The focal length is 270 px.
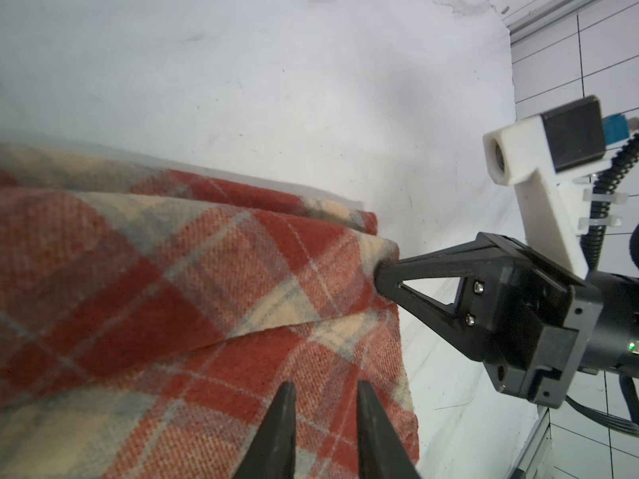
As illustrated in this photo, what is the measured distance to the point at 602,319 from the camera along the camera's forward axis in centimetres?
15.0

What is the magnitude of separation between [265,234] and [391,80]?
212 mm

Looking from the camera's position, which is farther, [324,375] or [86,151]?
[324,375]

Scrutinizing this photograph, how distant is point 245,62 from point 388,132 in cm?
14.1

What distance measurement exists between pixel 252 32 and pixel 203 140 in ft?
0.247

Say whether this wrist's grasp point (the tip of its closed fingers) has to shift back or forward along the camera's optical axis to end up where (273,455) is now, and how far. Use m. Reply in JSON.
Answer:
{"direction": "back", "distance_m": 0.031}

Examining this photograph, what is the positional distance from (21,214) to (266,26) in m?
0.159

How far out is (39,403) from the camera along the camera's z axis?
0.090 meters

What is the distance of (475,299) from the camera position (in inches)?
6.77

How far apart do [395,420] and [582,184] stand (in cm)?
17.7

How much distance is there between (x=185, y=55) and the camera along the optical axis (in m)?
0.138

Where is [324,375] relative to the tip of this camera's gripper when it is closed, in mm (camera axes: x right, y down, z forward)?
(5, 26, 67)

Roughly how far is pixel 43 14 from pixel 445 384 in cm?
39.7

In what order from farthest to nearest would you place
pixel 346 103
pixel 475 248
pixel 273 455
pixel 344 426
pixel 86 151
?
pixel 346 103
pixel 475 248
pixel 344 426
pixel 86 151
pixel 273 455

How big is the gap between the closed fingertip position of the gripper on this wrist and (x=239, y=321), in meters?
0.055

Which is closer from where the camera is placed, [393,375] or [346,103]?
[393,375]

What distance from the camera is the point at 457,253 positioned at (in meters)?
0.180

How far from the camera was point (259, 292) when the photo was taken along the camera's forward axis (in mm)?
136

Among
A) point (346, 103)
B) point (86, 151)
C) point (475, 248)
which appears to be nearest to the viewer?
point (86, 151)

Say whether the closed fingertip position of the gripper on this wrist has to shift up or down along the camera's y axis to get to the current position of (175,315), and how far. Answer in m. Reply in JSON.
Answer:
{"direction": "up", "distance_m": 0.021}

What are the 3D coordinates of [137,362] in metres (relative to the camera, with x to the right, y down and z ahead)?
(-0.071, 0.045, 0.104)

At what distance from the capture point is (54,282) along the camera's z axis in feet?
0.282

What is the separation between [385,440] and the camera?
6.7cm

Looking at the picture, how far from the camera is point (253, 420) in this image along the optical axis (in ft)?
0.451

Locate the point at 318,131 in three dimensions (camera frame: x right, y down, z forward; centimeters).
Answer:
(0.0, -7.3, 19.5)

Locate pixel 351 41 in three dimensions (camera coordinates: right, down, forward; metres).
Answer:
(0.026, -0.152, 0.222)
